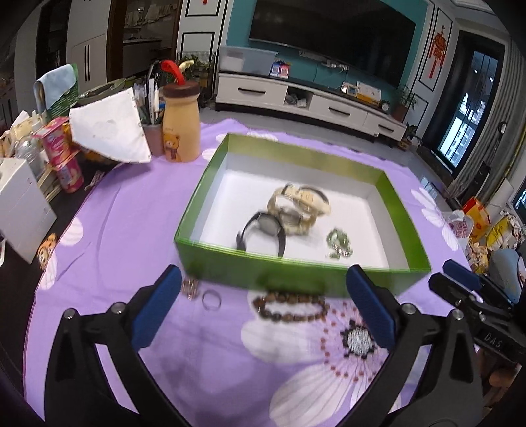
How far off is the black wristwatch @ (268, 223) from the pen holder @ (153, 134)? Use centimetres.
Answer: Around 26.3 centimetres
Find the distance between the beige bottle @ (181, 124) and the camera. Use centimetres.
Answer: Around 29.2 centimetres
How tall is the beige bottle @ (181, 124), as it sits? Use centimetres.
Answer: Around 13.1 centimetres
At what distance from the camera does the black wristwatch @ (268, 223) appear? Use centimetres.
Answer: Around 24.6 centimetres
